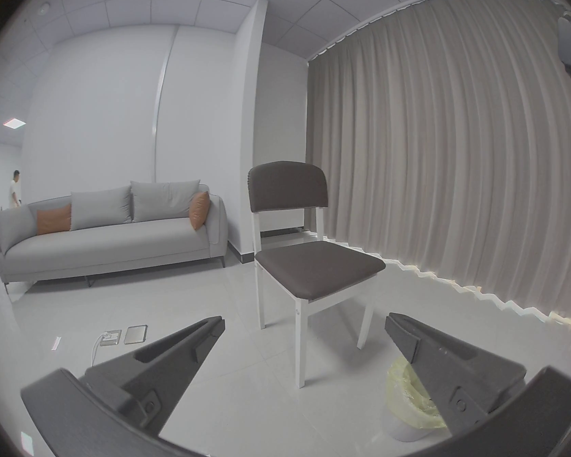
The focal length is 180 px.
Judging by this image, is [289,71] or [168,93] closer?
[168,93]

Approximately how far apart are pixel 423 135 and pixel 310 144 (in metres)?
1.589

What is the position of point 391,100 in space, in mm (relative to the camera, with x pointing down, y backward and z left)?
(-1268, -1321, -1013)

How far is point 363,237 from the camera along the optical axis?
6.233 feet

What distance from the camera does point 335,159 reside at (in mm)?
2085

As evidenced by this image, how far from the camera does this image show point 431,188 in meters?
1.185

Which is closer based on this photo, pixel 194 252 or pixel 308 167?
pixel 308 167

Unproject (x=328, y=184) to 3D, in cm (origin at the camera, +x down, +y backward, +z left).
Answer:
(-58.2, -224.2, -55.5)

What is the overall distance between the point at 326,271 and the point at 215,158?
185.5 cm

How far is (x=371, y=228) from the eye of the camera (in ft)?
5.728

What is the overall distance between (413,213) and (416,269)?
1.713ft

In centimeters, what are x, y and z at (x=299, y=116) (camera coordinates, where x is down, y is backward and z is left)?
(-169.0, -239.4, -19.4)

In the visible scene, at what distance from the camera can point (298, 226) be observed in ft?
9.013

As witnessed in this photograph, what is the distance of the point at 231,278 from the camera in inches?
53.25

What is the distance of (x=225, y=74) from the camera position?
5.375ft

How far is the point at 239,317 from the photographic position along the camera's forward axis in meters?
0.913

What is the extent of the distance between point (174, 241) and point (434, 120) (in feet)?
7.706

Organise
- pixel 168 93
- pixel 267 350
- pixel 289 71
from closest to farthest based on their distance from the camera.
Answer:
pixel 267 350 < pixel 168 93 < pixel 289 71

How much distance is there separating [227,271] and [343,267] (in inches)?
46.37

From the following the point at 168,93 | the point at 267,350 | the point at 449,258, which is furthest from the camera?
the point at 168,93

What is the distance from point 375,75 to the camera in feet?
4.558

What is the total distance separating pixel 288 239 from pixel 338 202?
844 millimetres

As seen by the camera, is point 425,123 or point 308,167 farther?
point 425,123
